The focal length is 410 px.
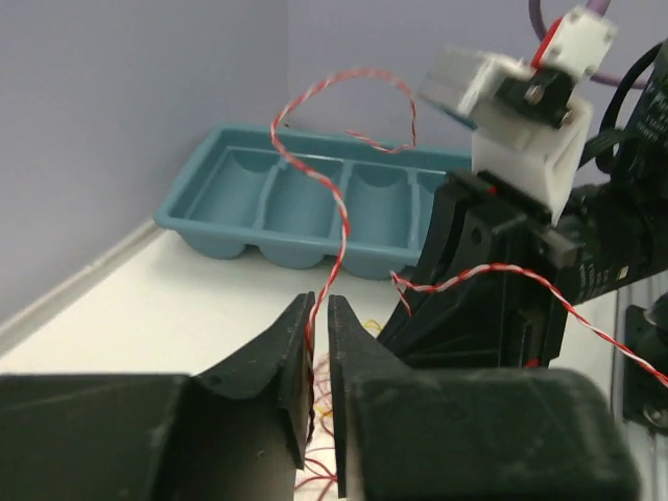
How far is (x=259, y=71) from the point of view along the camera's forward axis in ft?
2.673

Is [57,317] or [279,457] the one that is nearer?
[279,457]

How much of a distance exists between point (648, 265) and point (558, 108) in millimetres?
106

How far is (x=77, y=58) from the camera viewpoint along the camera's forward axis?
0.496 meters

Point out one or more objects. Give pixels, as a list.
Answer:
- strand (343,222)

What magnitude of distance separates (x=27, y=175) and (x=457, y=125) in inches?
27.70

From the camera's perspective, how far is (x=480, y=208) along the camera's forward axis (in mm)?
178

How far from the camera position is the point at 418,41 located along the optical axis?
735 mm

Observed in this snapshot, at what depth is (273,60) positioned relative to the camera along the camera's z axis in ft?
2.757

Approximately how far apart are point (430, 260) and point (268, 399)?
6.03 inches

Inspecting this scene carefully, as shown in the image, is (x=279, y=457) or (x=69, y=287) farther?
(x=69, y=287)

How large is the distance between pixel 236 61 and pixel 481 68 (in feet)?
2.304

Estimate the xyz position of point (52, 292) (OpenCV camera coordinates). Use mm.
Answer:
(-411, 53, 584)

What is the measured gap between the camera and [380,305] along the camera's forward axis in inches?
23.73

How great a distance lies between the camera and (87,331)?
0.540 metres

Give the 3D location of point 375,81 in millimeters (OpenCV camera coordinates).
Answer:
(77, -352, 821)

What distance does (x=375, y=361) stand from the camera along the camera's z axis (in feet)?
0.278

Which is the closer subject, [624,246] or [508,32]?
[624,246]
